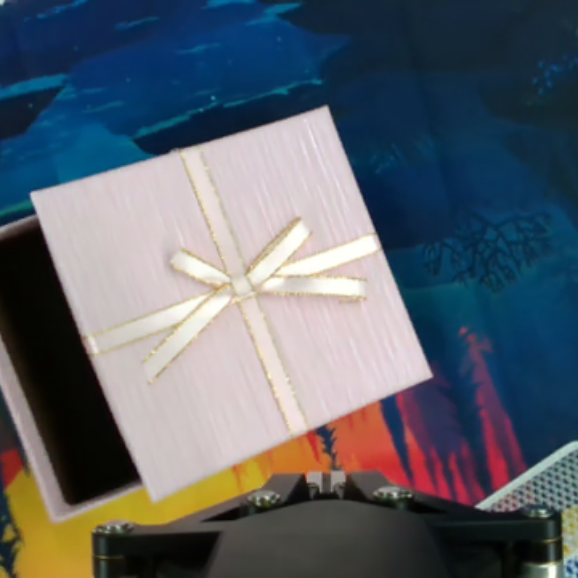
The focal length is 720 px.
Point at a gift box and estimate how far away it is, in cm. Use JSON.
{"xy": [241, 331], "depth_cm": 34.8}
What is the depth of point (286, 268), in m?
0.35
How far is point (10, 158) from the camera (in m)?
0.43
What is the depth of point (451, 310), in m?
0.42
